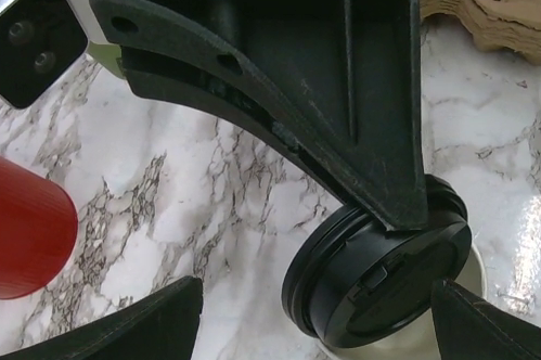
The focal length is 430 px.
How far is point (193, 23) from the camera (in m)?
0.122
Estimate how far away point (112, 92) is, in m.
0.383
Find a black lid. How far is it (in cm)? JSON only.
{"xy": [358, 280], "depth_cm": 15.0}
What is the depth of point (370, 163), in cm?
14.1
